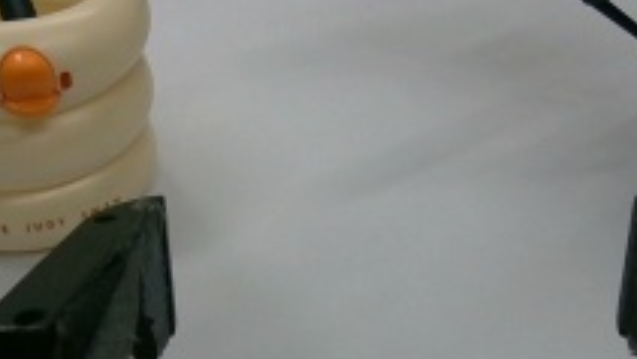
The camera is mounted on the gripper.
I'd like to know the distance between point (270, 37) and point (252, 98).
A. 3 inches B. 11 inches C. 6 inches D. 1 inch
-> A
I'd like to know the distance between point (496, 260) and point (215, 321).
A. 5 inches B. 8 inches C. 2 inches D. 3 inches
-> A
I'd like to know the distance between point (318, 34) and point (436, 104).
A. 3 inches B. 4 inches
-> B
Find how much deeper point (270, 37) is than point (215, 321) in this image.
A. 7 inches B. 4 inches C. 11 inches
-> A
So how far away from us is point (572, 134) in this picture?
A. 15 inches B. 8 inches
-> A
Depth check: is point (252, 98) in front of point (318, 34) from the camera's point of view?
A. No B. Yes
-> B
Quick one: point (496, 260) or point (436, 104), which is farther out from the camera?
A. point (436, 104) B. point (496, 260)
-> A
